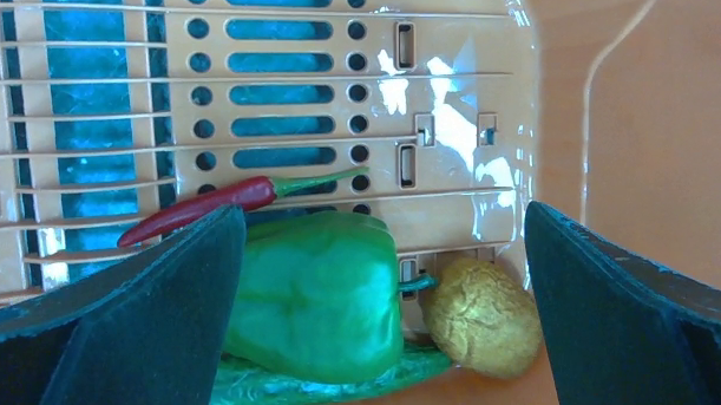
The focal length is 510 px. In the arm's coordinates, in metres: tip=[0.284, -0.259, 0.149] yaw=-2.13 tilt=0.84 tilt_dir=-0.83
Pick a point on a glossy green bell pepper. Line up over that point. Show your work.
Glossy green bell pepper: at (316, 315)
Where the gripper would land: (318, 167)
Offset right in the picture ≈ -0.012 m
Offset up in the picture ≈ -0.053 m
Picture right, in the arm's axes = (cos(yaw), sin(yaw)) = (cos(-2.13), sin(-2.13)) = (-0.531, -0.848)
Picture up, in the arm's axes = (-sin(yaw), cos(yaw)) = (0.848, -0.531)
Move = offset right · picture right + offset up · picture up = -0.012 · (-0.531, -0.848) + (-0.053) · (0.848, -0.531) = (-0.039, 0.038) m
Target = tip + move = (0.284, -0.259) + (-0.039, 0.038) = (0.245, -0.221) m
Distance to move = √((-0.039)² + 0.038²) = 0.054 m
Lined up to begin with (within 0.02 m)? 0.054 ≥ 0.02, so no
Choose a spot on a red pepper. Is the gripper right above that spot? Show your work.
Red pepper: at (261, 189)
Where the gripper would land: (318, 167)
Offset right in the picture ≈ -0.029 m
Offset up in the picture ≈ -0.008 m
Picture right, in the arm's axes = (cos(yaw), sin(yaw)) = (cos(-2.13), sin(-2.13)) = (-0.531, -0.848)
Picture up, in the arm's axes = (-sin(yaw), cos(yaw)) = (0.848, -0.531)
Move = offset right · picture right + offset up · picture up = -0.029 · (-0.531, -0.848) + (-0.008) · (0.848, -0.531) = (0.009, 0.029) m
Target = tip + move = (0.284, -0.259) + (0.009, 0.029) = (0.293, -0.230) m
Distance to move = √(0.009² + 0.029²) = 0.030 m
Lined up (within 0.02 m)? 0.030 ≥ 0.02, so no
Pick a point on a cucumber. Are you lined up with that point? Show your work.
Cucumber: at (254, 390)
Where the gripper would land: (318, 167)
Offset right in the picture ≈ -0.036 m
Offset up in the picture ≈ -0.098 m
Picture right, in the arm's axes = (cos(yaw), sin(yaw)) = (cos(-2.13), sin(-2.13)) = (-0.531, -0.848)
Picture up, in the arm's axes = (-sin(yaw), cos(yaw)) = (0.848, -0.531)
Move = offset right · picture right + offset up · picture up = -0.036 · (-0.531, -0.848) + (-0.098) · (0.848, -0.531) = (-0.064, 0.083) m
Target = tip + move = (0.284, -0.259) + (-0.064, 0.083) = (0.220, -0.176) m
Distance to move = √((-0.064)² + 0.083²) = 0.105 m
Lined up (within 0.02 m)? 0.105 ≥ 0.02, so no
